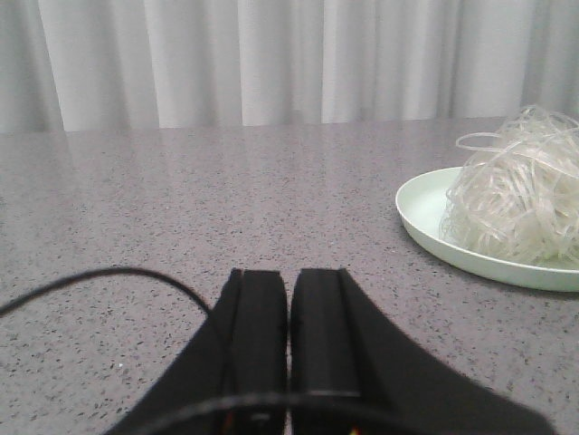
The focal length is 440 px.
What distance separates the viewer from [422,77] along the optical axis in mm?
662

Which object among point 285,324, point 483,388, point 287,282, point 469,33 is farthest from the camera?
point 469,33

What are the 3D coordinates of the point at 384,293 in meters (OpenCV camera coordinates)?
(0.057, 0.058, 0.269)

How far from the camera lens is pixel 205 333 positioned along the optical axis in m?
0.08

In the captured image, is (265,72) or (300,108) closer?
(265,72)

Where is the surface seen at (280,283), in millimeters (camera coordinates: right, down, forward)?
(-2, 20, 104)

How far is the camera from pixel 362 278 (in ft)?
0.93

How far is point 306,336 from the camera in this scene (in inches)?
3.52

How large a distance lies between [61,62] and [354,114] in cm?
44.5

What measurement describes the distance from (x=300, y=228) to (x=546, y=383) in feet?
0.65

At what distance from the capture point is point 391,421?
0.06 metres

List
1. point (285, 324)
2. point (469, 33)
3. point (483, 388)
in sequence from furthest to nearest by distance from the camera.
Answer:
1. point (469, 33)
2. point (285, 324)
3. point (483, 388)

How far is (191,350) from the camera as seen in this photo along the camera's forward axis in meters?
0.08

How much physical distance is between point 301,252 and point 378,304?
8.0cm

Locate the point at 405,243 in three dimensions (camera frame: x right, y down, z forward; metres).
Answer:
(0.084, 0.034, 0.325)

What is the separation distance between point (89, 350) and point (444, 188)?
1.007 ft

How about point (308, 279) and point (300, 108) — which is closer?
point (308, 279)

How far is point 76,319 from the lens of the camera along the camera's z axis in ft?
0.85

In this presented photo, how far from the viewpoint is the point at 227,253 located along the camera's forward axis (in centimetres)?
32.3

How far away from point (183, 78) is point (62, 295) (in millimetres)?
467

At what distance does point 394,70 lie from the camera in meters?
0.68

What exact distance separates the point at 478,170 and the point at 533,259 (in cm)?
6.3

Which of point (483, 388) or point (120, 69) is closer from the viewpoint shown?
point (483, 388)
